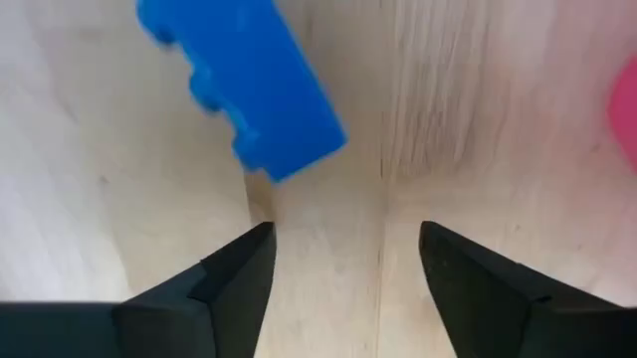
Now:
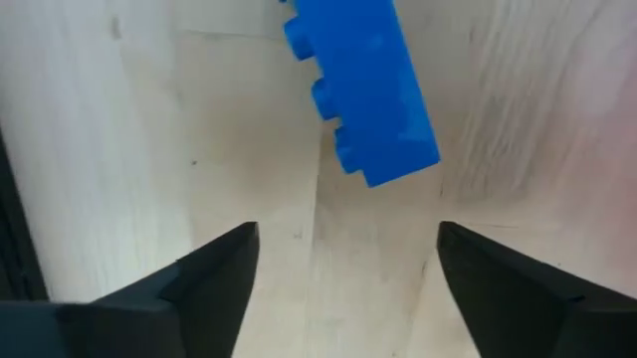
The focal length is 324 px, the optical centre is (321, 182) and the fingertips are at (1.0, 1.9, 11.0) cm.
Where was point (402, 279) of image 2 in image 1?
[359, 270]
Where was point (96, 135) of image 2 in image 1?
out of view
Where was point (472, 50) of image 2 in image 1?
[385, 10]
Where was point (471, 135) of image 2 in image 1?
[401, 106]
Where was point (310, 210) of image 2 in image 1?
[245, 210]
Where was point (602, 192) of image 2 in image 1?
[548, 151]
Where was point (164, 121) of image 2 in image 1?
[61, 138]
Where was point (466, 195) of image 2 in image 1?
[408, 171]
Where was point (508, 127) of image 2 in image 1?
[439, 91]
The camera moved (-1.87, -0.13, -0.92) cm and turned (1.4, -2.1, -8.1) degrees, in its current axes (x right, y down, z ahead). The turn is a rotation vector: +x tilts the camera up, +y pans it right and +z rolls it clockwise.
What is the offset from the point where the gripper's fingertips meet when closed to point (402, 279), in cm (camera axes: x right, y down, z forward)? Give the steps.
In image 1: (359, 270)
Lens distortion: small
Corrected for the turn = (359, 270) rotated by (-1.4, 2.1, 8.1) degrees = (358, 284)
Shift in x = 358 - 402 = -44 px
Pixels from centre = 358 - 321 = 37 px
Depth = (focal length * move right - pixels from centre * move ahead) / shift = (324 * (-1.87) - 37 * (-0.92)) / (-44) = (-605.88 - (-34.04)) / (-44) = -571.84 / (-44) = 13.0 cm
Right of the camera = (x - centre x) * depth / focal length = (402 - 321) * 13.0 / 324 = 3.2 cm
Down from the camera = (y - centre y) * depth / focal length = (279 - 182) * 13.0 / 324 = 3.9 cm
From the fingertips = (right, down, depth) - fingertips = (3.2, 3.9, 13.0) - (1.0, 1.9, 11.0) = (2.2, 2.0, 2.0) cm
Between the fingers? no
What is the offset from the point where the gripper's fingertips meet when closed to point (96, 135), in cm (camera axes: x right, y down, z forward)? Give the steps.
In image 1: out of view, so can't triangulate
Depth ≈ 10.7 cm
Right of the camera = (x - centre x) * depth / focal length = (96 - 321) * 10.7 / 324 = -7.4 cm
Down from the camera = (y - centre y) * depth / focal length = (135 - 182) * 10.7 / 324 = -1.6 cm
From the fingertips = (right, down, depth) - fingertips = (-7.4, -1.6, 10.7) - (1.0, 1.9, 11.0) = (-8.4, -3.5, -0.3) cm
Between the fingers? no
